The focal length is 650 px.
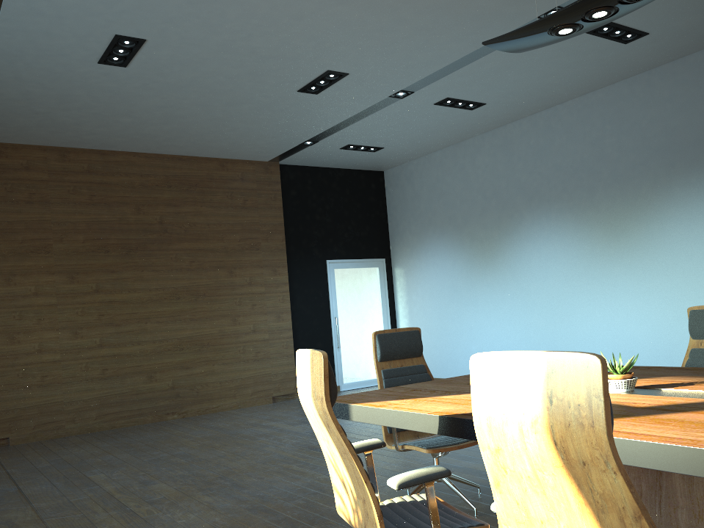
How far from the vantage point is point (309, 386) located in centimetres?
246

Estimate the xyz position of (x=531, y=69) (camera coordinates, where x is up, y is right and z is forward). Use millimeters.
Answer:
(2093, 1930, 7107)

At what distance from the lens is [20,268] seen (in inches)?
317

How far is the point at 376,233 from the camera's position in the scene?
37.2 ft

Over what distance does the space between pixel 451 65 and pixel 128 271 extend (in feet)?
16.4

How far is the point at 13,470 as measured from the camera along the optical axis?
624 centimetres

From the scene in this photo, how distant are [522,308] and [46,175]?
257 inches

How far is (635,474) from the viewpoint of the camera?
2.65 meters

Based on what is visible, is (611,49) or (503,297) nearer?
(611,49)

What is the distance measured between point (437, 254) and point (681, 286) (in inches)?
158

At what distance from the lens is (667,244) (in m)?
7.28

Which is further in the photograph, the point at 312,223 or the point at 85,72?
the point at 312,223

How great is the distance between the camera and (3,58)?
5.75m

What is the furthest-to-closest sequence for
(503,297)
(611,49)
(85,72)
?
(503,297), (611,49), (85,72)

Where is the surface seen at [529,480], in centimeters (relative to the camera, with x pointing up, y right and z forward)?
(-53, 44, 159)

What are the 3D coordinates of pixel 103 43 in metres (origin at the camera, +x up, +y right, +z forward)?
(1.88, -2.12, 5.63)

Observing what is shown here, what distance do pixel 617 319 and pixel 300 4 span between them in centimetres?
519

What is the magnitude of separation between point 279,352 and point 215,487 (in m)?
5.00

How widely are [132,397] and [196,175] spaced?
10.7 feet

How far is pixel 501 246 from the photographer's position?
30.6 feet

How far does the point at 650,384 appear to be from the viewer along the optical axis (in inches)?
121

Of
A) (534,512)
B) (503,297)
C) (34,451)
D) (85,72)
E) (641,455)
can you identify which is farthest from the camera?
(503,297)

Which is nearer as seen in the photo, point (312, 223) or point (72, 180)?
point (72, 180)
